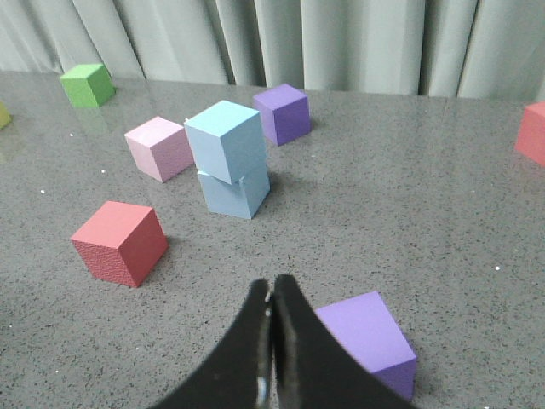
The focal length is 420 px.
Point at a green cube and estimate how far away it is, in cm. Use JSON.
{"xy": [88, 85], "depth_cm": 78.4}
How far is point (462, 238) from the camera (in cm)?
43.7
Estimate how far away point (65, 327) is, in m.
0.416
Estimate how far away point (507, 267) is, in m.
0.402
